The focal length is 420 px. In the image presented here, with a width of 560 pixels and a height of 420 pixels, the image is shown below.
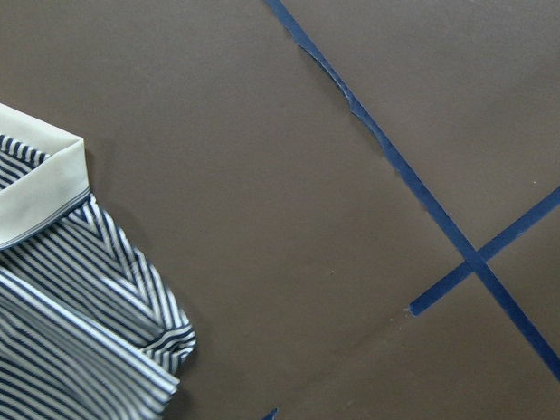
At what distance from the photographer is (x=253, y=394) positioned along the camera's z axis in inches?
11.66

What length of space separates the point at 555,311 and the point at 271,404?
0.21 meters

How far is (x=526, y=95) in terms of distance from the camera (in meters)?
0.31

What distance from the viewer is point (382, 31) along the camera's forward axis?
1.032ft

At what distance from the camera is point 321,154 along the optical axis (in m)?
0.31

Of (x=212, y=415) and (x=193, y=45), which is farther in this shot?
(x=193, y=45)

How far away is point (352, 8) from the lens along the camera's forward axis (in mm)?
316

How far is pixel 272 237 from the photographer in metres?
0.31

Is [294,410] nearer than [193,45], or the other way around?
[294,410]

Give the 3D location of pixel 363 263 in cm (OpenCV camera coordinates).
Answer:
(6.0, 3.9, 30.4)

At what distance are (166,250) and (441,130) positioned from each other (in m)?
0.22

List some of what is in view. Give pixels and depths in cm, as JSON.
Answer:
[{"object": "collar", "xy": [33, 196], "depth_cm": 29.4}]

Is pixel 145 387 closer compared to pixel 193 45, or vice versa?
pixel 145 387

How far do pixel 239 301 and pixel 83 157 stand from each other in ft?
0.51

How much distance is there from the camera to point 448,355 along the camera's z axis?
29.7 centimetres

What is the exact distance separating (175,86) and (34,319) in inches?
7.54

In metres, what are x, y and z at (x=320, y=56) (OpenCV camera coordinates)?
(0.031, -0.115, 0.315)

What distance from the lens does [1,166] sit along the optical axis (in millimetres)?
297
